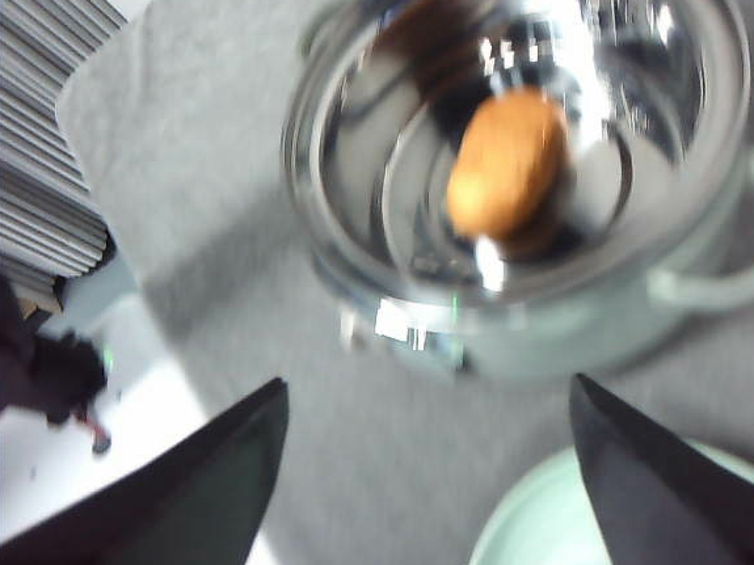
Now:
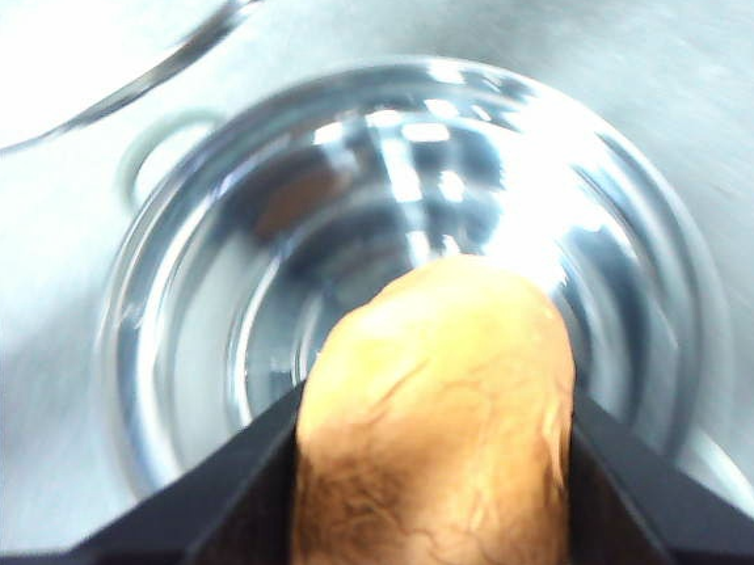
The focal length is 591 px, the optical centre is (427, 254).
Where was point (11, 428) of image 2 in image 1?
[225, 279]
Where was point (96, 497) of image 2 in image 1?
[283, 323]
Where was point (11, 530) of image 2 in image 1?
[223, 350]
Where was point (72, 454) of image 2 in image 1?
[267, 294]
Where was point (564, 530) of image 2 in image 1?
on the gripper
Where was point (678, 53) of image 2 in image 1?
out of view
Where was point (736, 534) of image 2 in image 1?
on the gripper
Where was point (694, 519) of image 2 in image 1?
on the gripper
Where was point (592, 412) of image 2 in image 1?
on the gripper
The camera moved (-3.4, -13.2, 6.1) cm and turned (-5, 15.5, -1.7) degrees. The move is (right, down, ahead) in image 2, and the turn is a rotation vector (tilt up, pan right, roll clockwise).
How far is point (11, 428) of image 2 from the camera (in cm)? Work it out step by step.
In image 1: (225, 279)
Lens distortion: small
With the camera's turn undone = (225, 279) rotated by (5, -15.5, 1.7) degrees = (23, 217)
Disparity in y = 217 − 428 = -211 px
Pixels from centre = 217 − 254 = -37 px
Depth = (focal length × move down − pixels from centre × move ahead) ÷ disparity = (591 × (-13.2) − (-37) × 6.1) ÷ (-211) = (-7801.2 − (-225.7)) ÷ (-211) = -7575.5 ÷ (-211) = 35.9 cm
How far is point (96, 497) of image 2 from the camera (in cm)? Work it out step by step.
In image 1: (283, 323)
Lens distortion: small
With the camera's turn undone = (283, 323) rotated by (5, -15.5, 1.7) degrees = (97, 268)
Disparity in y = 268 − 497 = -229 px
Pixels from centre = 268 − 254 = 14 px
Depth = (focal length × move down − pixels from centre × move ahead) ÷ disparity = (591 × (-13.2) − 14 × 6.1) ÷ (-229) = (-7801.2 − 85.4) ÷ (-229) = -7886.6 ÷ (-229) = 34.4 cm
